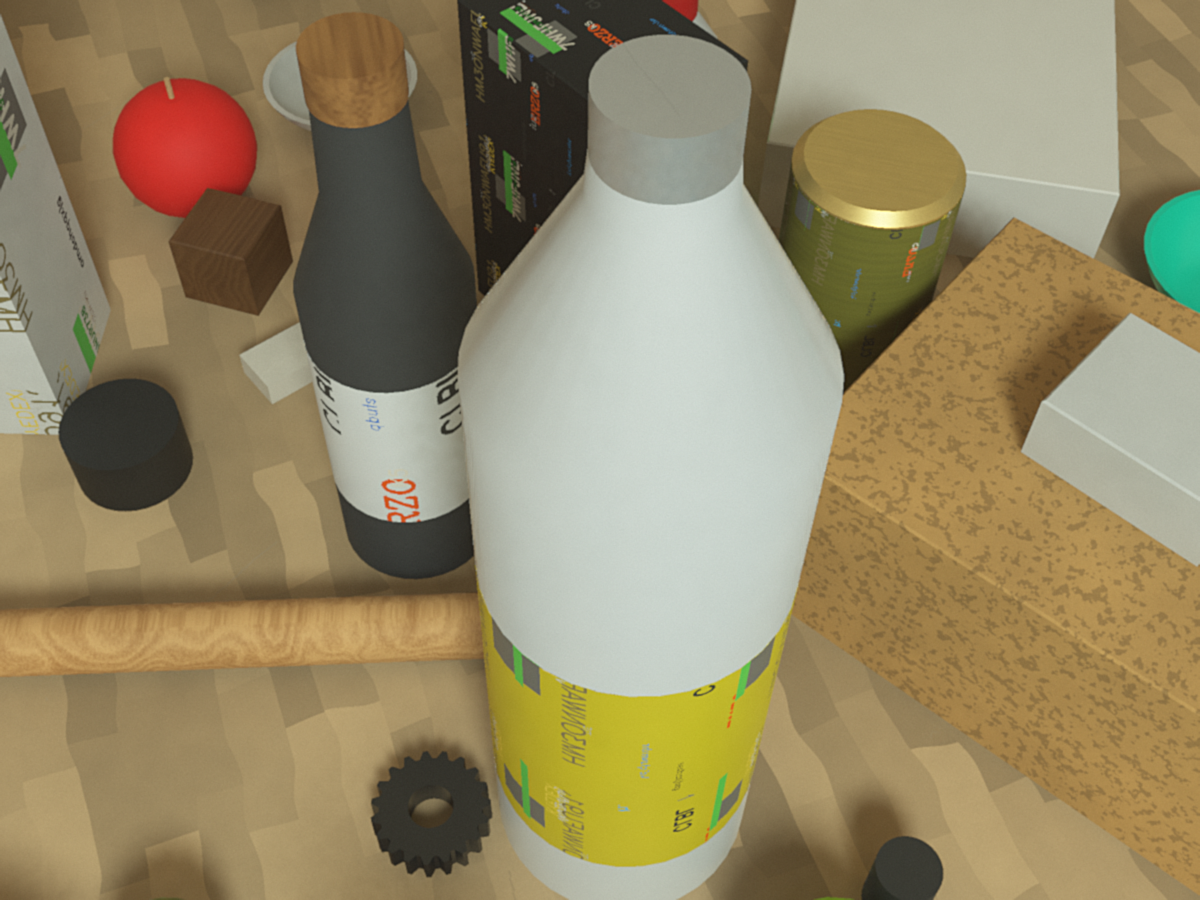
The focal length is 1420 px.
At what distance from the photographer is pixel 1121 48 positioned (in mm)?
776

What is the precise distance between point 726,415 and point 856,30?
1.524 ft

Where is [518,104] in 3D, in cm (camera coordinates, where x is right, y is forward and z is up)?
(-3.1, 53.7, 13.1)

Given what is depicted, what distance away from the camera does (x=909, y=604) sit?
0.495m

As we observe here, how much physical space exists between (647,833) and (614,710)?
81 mm

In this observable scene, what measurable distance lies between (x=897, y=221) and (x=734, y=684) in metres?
0.219

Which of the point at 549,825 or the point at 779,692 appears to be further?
the point at 779,692

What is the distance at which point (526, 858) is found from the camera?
0.484m

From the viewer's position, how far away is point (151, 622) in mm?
518

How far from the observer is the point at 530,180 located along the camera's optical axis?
561 millimetres

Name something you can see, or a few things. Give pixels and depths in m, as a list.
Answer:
- gear [443,837]: 0.484 m

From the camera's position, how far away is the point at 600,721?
372 mm

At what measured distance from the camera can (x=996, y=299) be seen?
20.96 inches

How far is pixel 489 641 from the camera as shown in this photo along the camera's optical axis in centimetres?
38.9

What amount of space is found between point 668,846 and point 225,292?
33.5 centimetres

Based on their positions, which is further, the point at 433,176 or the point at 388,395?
the point at 433,176

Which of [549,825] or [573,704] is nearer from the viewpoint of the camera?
[573,704]

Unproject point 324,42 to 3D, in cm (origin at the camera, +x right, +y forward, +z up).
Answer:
(-7.7, 39.6, 11.4)
